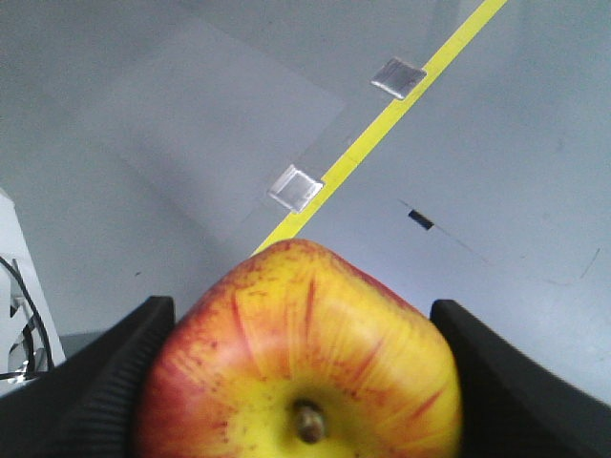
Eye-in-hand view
Weighing pixel (x=282, y=410) against pixel (x=97, y=163) for camera distance, the nearer is pixel (x=282, y=410).
Along the optical axis, pixel (x=370, y=31) is offset behind pixel (x=142, y=263) by 0.24m.
Of pixel (x=79, y=343) and pixel (x=73, y=201), the one nearer the lens is pixel (x=79, y=343).
Pixel (x=97, y=163) and pixel (x=142, y=263) are 0.39m apart.
The distance from pixel (x=370, y=31) to pixel (x=73, y=201) is 1.03m.
The distance from the camera to pixel (x=590, y=23) comes out to 1.33m.
